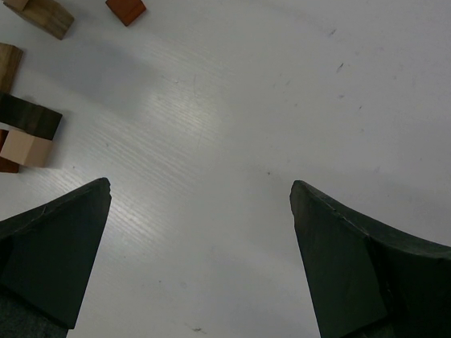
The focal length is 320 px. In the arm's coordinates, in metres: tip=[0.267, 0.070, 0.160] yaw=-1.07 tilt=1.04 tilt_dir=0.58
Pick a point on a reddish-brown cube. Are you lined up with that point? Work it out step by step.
Reddish-brown cube: pixel (125, 3)
Spot straight below the gripper: (229, 192)
Error right in the image ≈ -0.105 m
Error up in the image ≈ 0.194 m
Image right, in the arm's axes = (cos(yaw), sin(yaw)) = (cos(-1.07), sin(-1.07)) = (0.480, -0.877)
Image up, in the arm's axes = (-sin(yaw), cos(yaw)) = (0.877, 0.480)
Move = error right × image right + error up × image up = -0.105 × (0.480, -0.877) + 0.194 × (0.877, 0.480) = (0.120, 0.185) m
New position = tip + move = (0.267, 0.070) + (0.120, 0.185) = (0.387, 0.255) m
Length of the move = √(0.120² + 0.185²) = 0.221 m
Lined up (within 0.02 m)? 0.221 ≥ 0.02, so no
